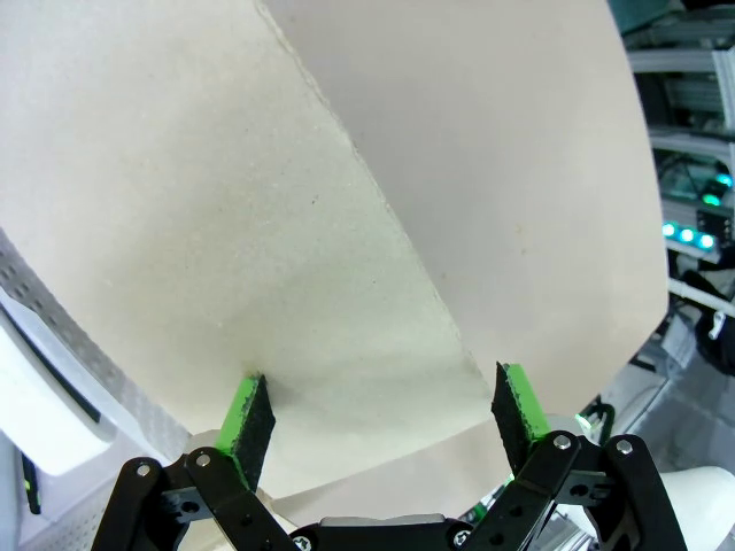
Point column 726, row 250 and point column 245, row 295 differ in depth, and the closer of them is point column 245, row 295.
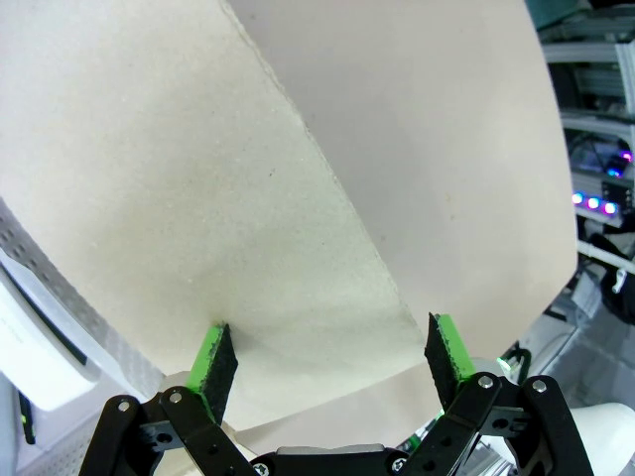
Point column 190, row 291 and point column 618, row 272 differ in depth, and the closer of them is point column 190, row 291.
